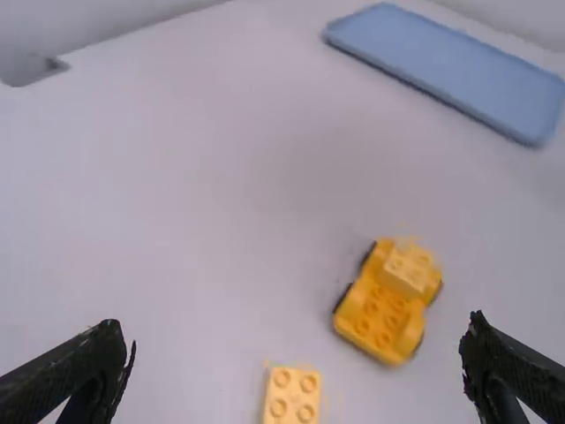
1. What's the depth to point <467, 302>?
Around 28.8 centimetres.
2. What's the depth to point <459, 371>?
Around 24.9 centimetres.
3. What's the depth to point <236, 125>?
Around 37.9 centimetres.
